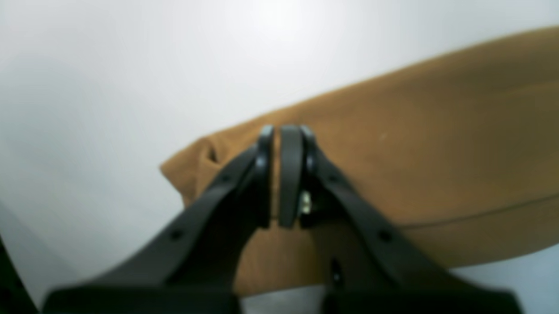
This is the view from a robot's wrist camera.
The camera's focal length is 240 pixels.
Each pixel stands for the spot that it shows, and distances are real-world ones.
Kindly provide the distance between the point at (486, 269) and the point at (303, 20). Roughly 21.1cm
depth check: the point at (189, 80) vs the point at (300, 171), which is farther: The point at (189, 80)
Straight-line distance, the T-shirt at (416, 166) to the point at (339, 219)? Roughly 10.5cm
